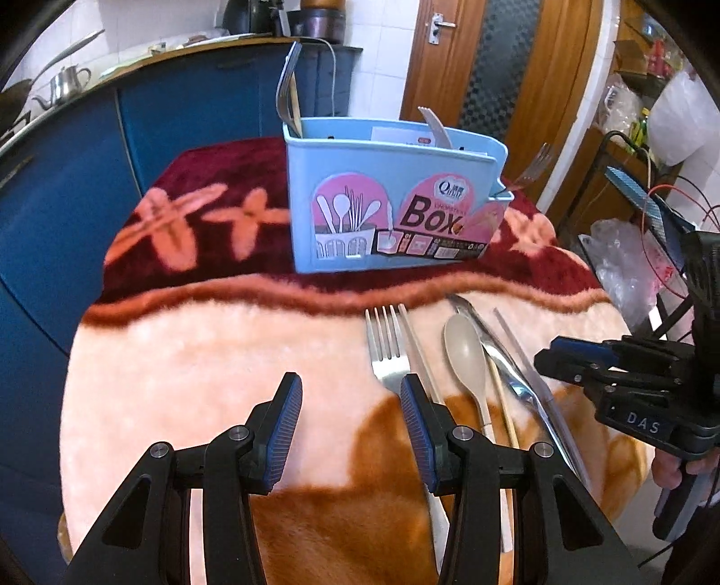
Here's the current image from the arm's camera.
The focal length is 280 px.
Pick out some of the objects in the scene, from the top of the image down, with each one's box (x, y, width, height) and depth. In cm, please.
light blue plastic box: [284, 117, 229, 156]; 14.0 cm
silver metal fork: [495, 143, 60, 52]; 13.5 cm
silver table knife: [447, 294, 143, 196]; 15.1 cm
wooden chopstick: [398, 304, 47, 101]; 16.4 cm
silver metal fork: [365, 306, 45, 89]; 17.4 cm
beige spoon: [443, 314, 70, 238]; 17.7 cm
wooden chopstick: [486, 356, 34, 93]; 16.8 cm

